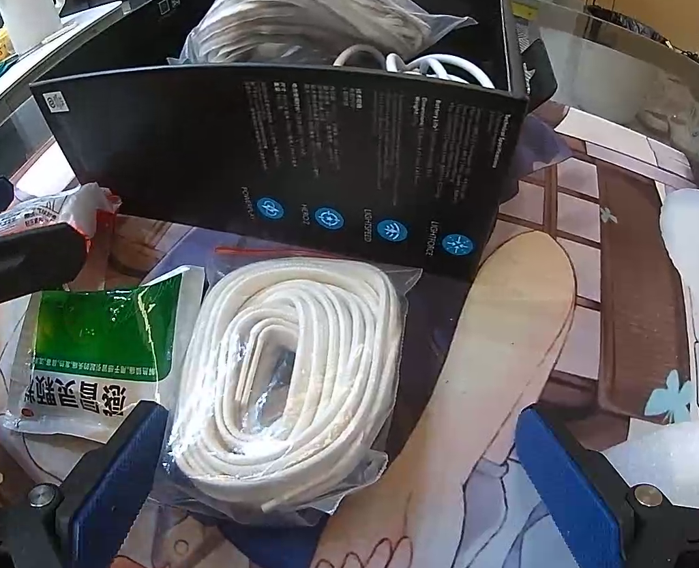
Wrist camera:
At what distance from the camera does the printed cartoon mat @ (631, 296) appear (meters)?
0.138 meters
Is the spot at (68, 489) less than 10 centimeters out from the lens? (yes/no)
yes
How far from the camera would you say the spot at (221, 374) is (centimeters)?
10.7 centimeters
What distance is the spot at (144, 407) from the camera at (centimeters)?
9.8 centimeters
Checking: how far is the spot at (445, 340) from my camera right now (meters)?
0.132 meters
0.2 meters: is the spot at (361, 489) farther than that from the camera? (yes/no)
no
